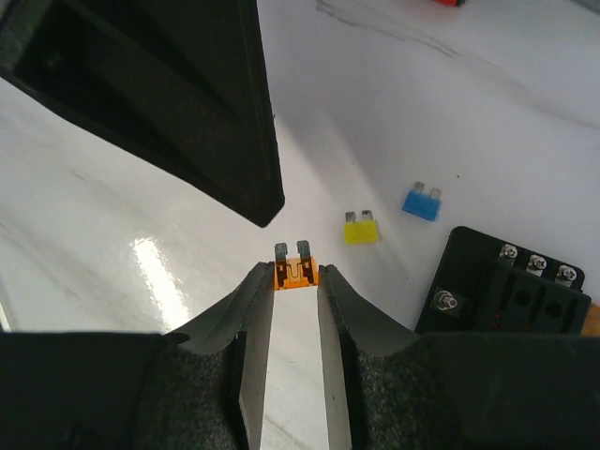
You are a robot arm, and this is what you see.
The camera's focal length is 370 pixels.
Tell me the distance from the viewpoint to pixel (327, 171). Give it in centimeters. Somewhere near 22.1 cm.
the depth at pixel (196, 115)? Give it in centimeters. It's about 10.4 cm away.
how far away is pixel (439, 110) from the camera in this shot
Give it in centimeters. Roughly 21.7 cm.
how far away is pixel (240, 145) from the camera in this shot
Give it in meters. Estimated at 0.110 m.
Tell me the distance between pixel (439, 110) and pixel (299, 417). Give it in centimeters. That's roughly 19.4 cm.
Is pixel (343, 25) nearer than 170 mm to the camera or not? no
